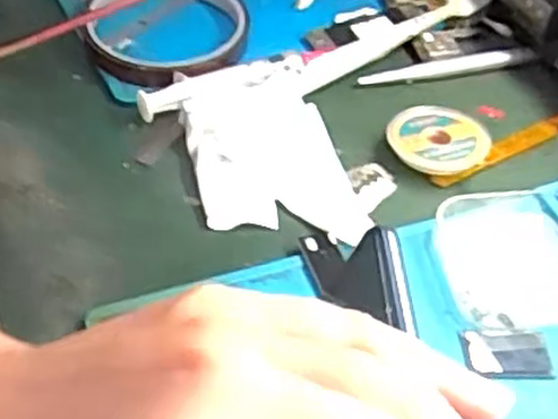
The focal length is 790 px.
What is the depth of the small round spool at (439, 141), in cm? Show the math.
Opposite edges: (386, 141), (492, 141)
Actual size ≈ 4.9 cm
Size in the image = 492 − 386 = 106 px
Depth = focal length × actual size ÷ size in the image = 790 × 4.9 ÷ 106 = 36.5 cm
